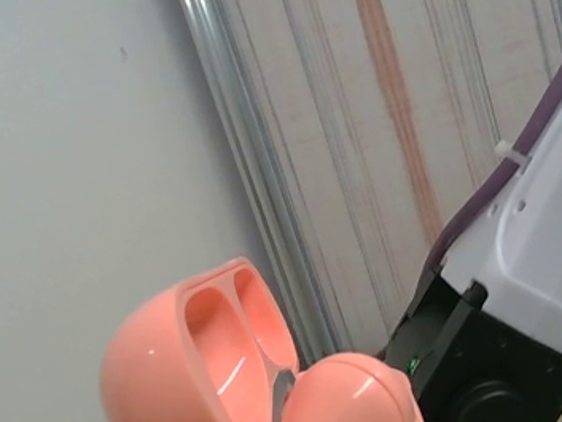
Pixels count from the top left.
is the surface at (553, 203) behind the surface at (150, 7) depth-wise
Reply YES or NO.
NO

Which of the two, the surface at (15, 414) or the surface at (204, 117), is further from the camera?
the surface at (204, 117)

At what distance from the camera does the surface at (234, 296) appear?
8.7 centimetres

Depth ordering question: the surface at (231, 274) in front of the surface at (400, 32) relative to the camera? Reply YES or NO.
YES

How far do you reckon the surface at (231, 274) is from the surface at (15, 414)?
70.4 centimetres

what is distance between the surface at (400, 32) and the surface at (204, 117)
34.8 centimetres

